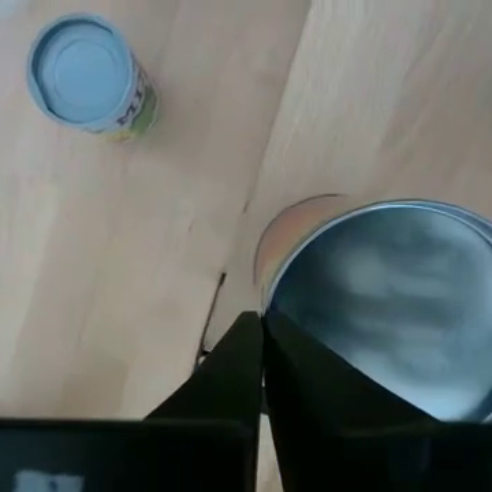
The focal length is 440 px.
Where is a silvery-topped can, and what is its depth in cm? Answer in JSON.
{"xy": [90, 84], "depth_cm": 26.3}
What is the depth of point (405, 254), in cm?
10.9
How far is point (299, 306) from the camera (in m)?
0.113
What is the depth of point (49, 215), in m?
0.354
